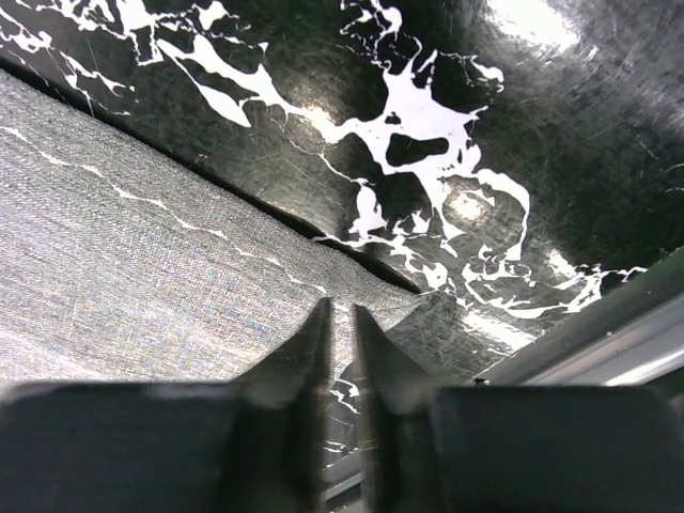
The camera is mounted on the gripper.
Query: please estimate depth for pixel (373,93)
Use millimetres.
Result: ~111 millimetres
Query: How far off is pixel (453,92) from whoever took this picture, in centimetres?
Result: ~10.8 centimetres
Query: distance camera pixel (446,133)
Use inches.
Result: ~4.6 inches
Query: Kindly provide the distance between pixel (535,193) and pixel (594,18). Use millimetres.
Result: ~47 millimetres
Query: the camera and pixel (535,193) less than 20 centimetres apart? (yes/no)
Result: yes
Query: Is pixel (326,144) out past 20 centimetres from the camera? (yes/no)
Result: no
